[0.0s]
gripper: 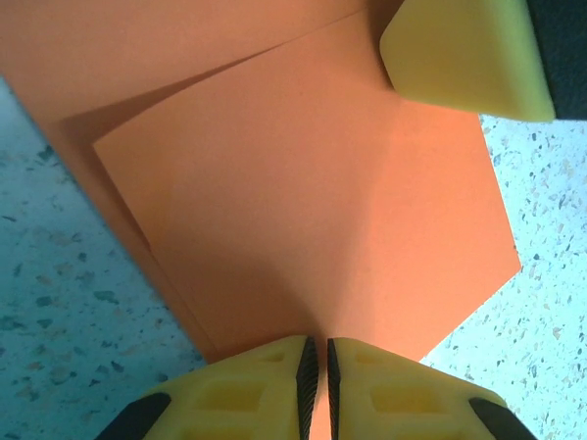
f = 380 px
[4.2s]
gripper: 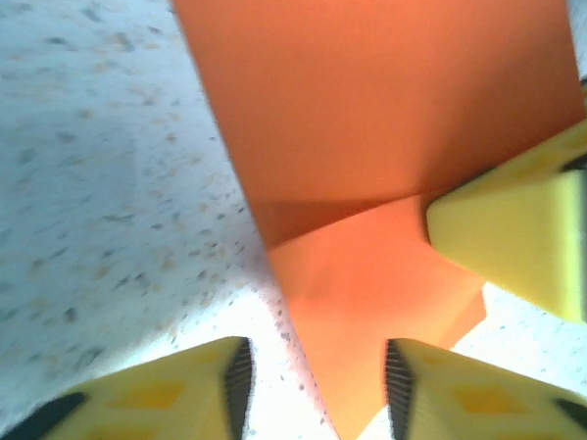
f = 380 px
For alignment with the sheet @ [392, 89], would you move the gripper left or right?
right

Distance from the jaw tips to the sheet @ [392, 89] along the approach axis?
around 5.3 centimeters

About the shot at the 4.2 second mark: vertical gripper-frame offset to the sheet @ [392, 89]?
5.4 centimeters up

